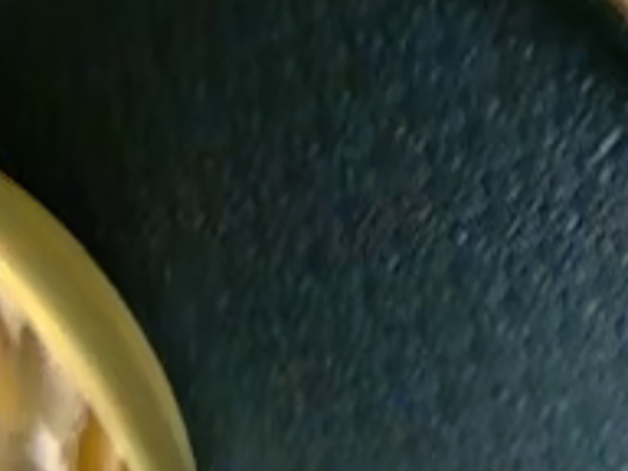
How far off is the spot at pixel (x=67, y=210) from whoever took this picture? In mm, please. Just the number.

118

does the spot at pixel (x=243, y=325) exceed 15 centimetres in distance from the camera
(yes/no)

No

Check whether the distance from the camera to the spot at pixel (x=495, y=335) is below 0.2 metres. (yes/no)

Yes

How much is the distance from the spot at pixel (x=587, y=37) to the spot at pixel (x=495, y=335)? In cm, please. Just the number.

3.3

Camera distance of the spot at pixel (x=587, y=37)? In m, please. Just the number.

0.109

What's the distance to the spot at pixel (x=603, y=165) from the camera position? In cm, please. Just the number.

11.2

